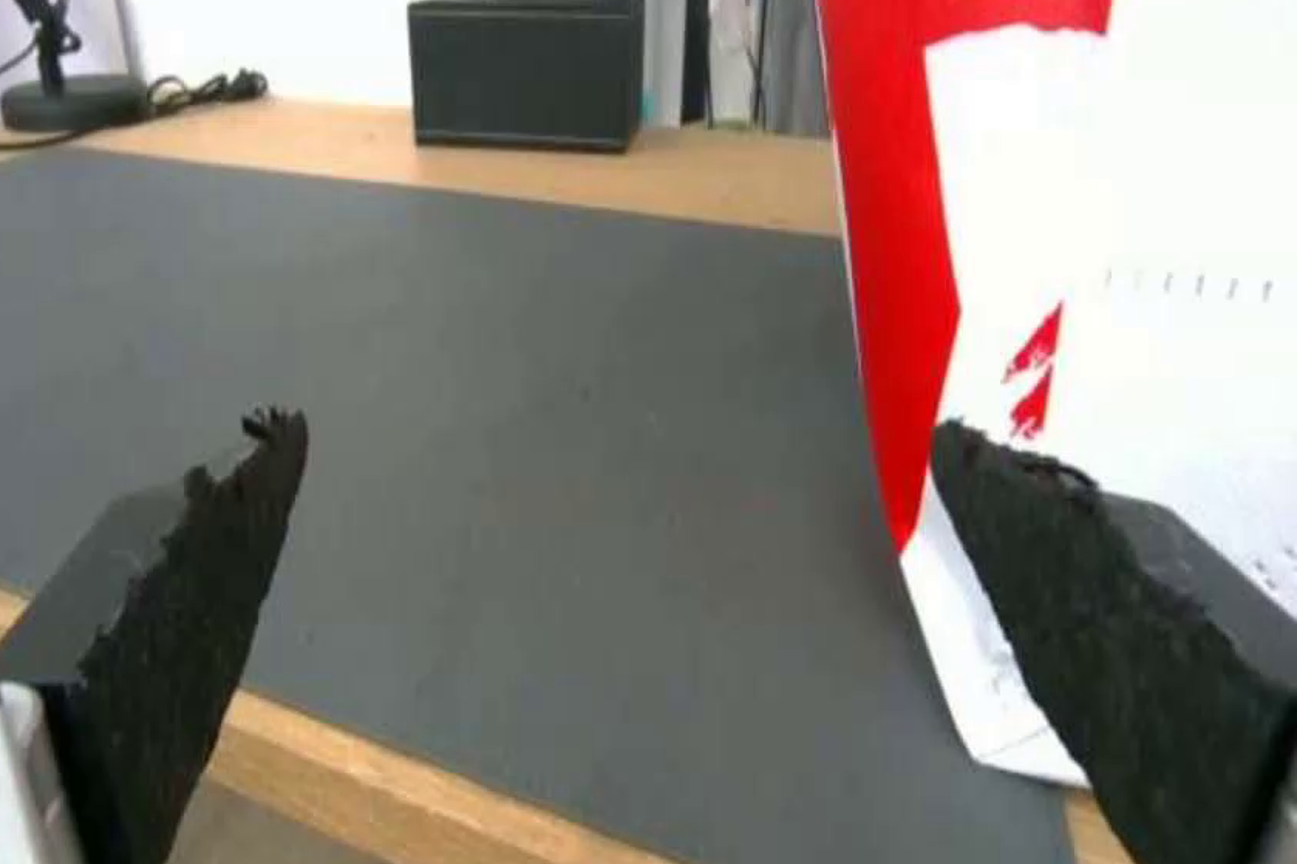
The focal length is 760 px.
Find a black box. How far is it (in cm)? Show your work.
Pixel: (521, 70)
Edge pixels: (411, 66), (641, 74)
Apparent size = √((641 − 411)² + (74 − 66)²) = 230 px
Actual size ≈ 21.0 cm
Depth = focal length × actual size ÷ apparent size = 760 × 21.0 ÷ 230 = 69.4 cm
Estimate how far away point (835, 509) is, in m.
0.305
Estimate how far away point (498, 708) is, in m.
0.233
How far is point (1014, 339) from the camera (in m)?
0.187
